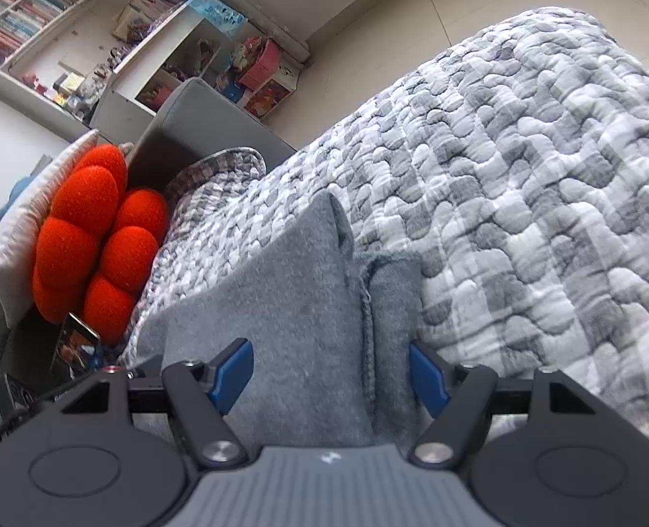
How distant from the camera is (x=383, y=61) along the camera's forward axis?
3.988 feet

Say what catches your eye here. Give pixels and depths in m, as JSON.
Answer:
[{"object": "red cushion", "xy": [91, 248], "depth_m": 0.549}, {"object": "quilted bed", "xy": [545, 190], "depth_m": 0.140}, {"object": "grey garment", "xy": [292, 307], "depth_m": 0.173}]

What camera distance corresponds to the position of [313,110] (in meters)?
1.45

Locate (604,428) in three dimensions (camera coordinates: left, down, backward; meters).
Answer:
(-0.055, 0.033, -0.050)

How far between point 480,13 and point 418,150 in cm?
113.2

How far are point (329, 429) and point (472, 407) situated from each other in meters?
0.07

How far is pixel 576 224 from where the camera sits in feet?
0.40

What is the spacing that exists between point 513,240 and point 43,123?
161.6 cm

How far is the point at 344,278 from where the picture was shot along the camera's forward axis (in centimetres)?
16.1

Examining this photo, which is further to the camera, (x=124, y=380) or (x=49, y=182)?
(x=49, y=182)

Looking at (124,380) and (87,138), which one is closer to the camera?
(124,380)

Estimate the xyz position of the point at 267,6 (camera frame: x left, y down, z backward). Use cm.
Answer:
(31.6, -141.2, -161.3)

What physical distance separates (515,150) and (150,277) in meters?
0.56

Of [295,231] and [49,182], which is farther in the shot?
[49,182]

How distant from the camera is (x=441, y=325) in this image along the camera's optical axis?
0.501ft

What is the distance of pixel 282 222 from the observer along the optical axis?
301mm

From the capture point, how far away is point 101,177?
0.55 m

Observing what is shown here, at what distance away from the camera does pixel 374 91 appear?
3.845 ft
